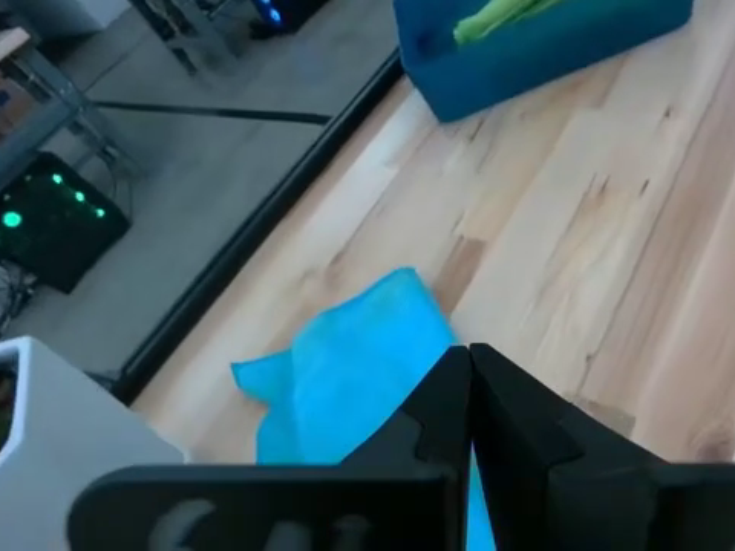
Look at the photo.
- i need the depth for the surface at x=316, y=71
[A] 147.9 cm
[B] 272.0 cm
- B
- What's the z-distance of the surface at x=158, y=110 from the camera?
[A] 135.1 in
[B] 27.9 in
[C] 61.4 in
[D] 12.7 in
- A
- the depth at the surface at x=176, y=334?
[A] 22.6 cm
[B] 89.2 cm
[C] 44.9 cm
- C
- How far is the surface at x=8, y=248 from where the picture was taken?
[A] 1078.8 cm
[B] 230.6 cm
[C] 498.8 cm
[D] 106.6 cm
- B
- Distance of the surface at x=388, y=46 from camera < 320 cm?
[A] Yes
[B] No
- A
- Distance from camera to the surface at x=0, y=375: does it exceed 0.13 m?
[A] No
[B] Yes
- B
